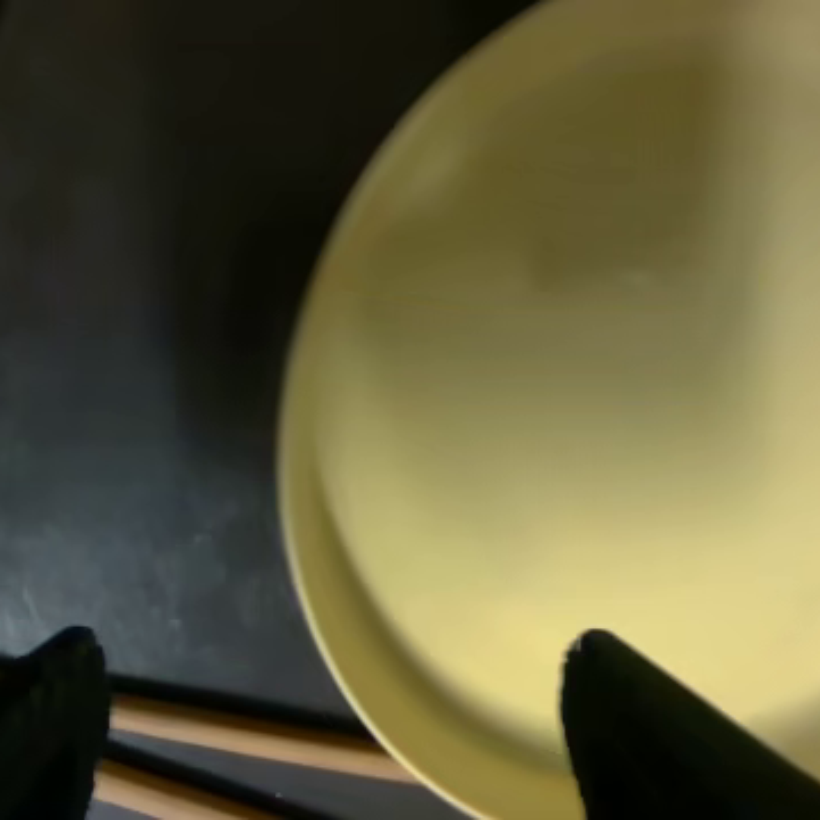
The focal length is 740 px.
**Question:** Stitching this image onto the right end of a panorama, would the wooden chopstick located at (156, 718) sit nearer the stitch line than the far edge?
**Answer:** Yes

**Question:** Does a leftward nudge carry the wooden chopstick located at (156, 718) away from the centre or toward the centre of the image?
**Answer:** Away from the centre

